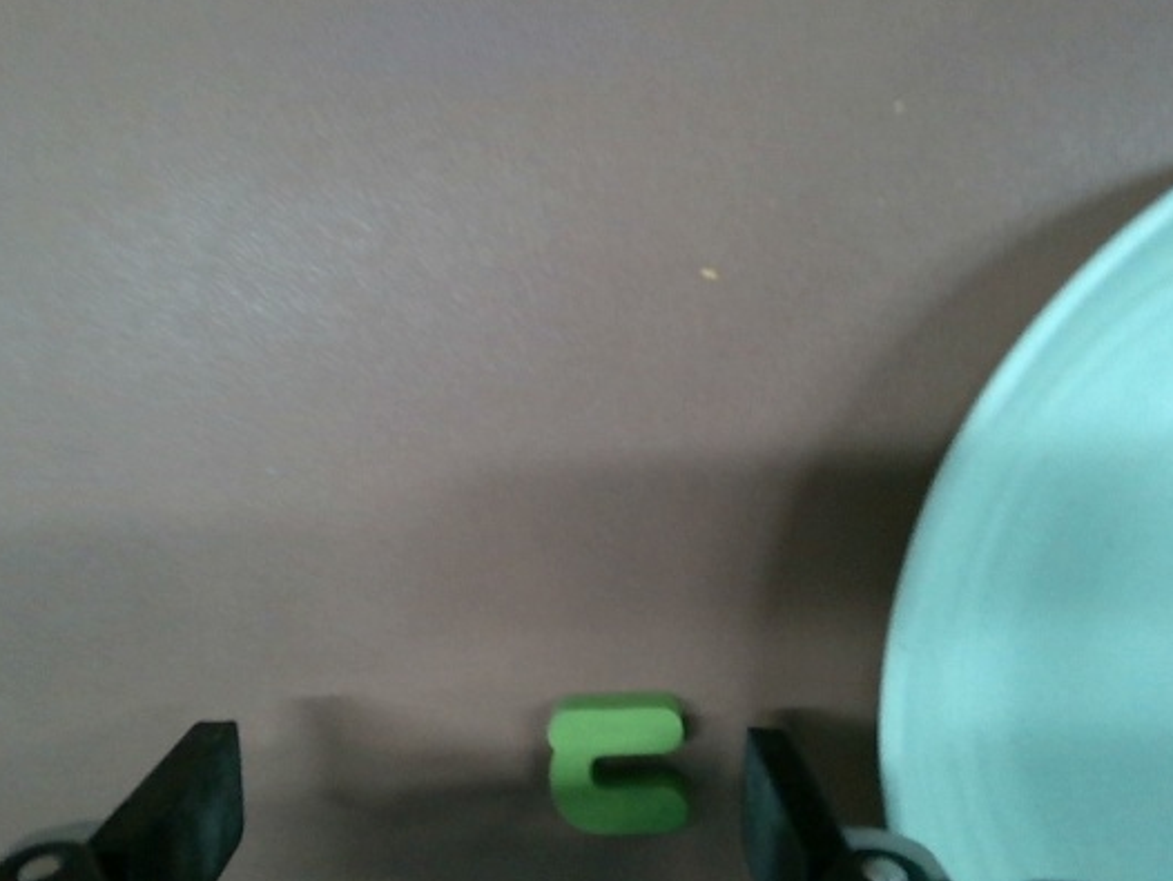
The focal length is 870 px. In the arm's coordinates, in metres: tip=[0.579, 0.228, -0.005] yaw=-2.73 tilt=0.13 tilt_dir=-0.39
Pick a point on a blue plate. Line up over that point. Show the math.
Blue plate: at (1073, 676)
Where the gripper would land: (499, 749)
Gap right in the image: about 0.100 m
Gap up in the image: about 0.017 m
Image right, in the arm's axes = (cos(yaw), sin(yaw)) = (cos(-2.73), sin(-2.73)) = (-0.916, -0.400)
Image up, in the arm's axes = (-sin(yaw), cos(yaw)) = (0.400, -0.916)
Move = gap right * image right + gap up * image up = 0.100 * (-0.916, -0.400) + 0.017 * (0.400, -0.916) = (-0.085, -0.056) m
Goal = tip + move = (0.579, 0.228) + (-0.085, -0.056) = (0.494, 0.172) m
Distance to move = sqrt((-0.085)^2 + (-0.056)^2) = 0.102 m
Lined up before the move (within 0.02 m)? 0.102 >= 0.02, so no
